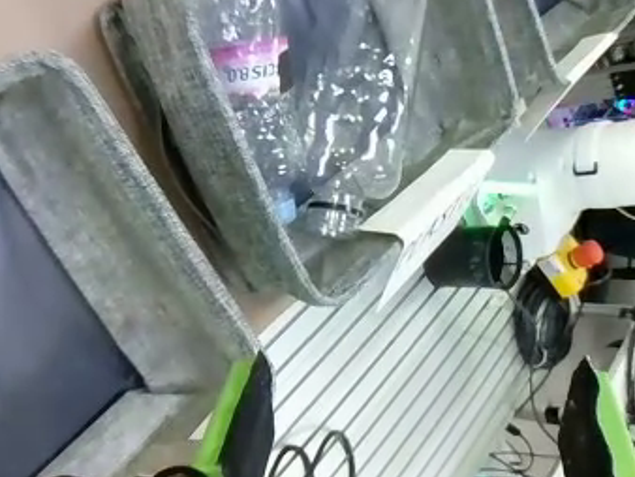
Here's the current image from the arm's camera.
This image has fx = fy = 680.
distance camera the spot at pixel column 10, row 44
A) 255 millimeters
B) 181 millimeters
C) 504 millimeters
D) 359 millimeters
D)
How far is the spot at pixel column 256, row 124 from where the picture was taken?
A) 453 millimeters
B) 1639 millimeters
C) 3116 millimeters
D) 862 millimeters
A)
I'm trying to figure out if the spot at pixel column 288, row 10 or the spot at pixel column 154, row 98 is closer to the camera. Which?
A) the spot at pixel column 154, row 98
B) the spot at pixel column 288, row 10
A)
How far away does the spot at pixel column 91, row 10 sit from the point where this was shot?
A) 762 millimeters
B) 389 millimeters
B)
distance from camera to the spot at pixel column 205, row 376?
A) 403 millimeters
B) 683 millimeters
A)
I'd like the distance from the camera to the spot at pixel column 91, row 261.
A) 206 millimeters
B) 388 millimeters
B)
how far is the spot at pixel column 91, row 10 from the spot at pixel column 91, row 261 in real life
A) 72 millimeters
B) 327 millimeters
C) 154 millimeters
C)
